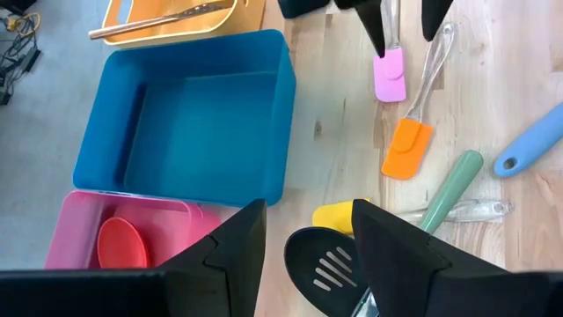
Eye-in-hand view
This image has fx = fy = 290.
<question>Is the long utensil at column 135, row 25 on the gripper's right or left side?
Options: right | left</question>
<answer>left</answer>
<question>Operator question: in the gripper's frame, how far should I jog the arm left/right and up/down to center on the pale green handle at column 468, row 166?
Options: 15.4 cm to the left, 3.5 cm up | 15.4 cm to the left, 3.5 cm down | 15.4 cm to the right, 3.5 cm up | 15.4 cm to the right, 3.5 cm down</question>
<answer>15.4 cm to the right, 3.5 cm down</answer>
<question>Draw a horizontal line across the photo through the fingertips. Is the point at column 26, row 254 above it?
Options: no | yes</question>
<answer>no</answer>
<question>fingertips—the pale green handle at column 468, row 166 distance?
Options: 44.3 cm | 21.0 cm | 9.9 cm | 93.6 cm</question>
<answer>21.0 cm</answer>
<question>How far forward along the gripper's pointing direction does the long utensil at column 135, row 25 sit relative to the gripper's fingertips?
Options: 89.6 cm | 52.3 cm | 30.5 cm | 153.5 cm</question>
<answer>30.5 cm</answer>
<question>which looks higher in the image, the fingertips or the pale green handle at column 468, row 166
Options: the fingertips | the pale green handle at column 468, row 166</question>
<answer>the pale green handle at column 468, row 166</answer>
